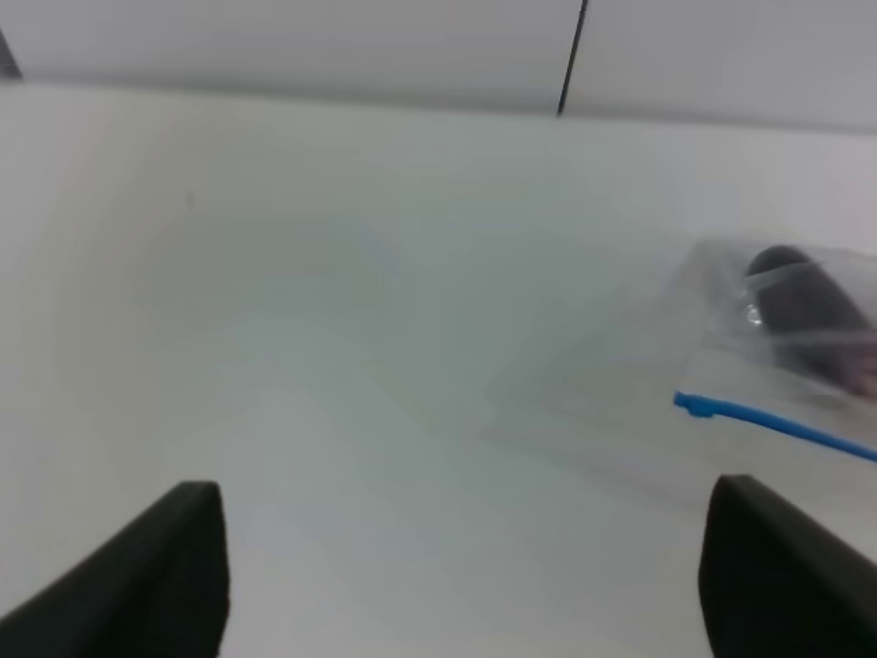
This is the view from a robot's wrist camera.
Q: Compute the depth of the blue strip at x=705, y=407 in camera coordinates. Answer in centimetres.
A: 42.7cm
Q: How far laterally do the gripper fingers have to travel to be aligned with the blue strip at x=705, y=407 in centimetres?
A: right 13.1cm
